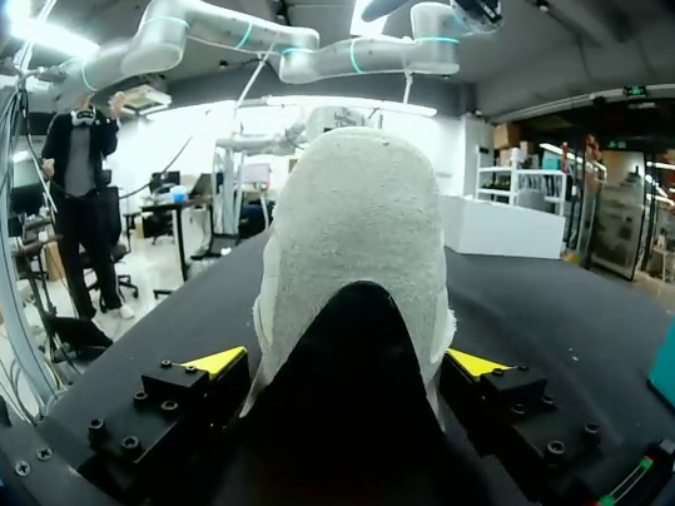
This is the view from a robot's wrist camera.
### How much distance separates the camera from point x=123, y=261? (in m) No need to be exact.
Approximately 2.6 m

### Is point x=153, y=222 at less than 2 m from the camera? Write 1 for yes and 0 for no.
0

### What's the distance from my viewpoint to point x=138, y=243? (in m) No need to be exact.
Approximately 3.6 m

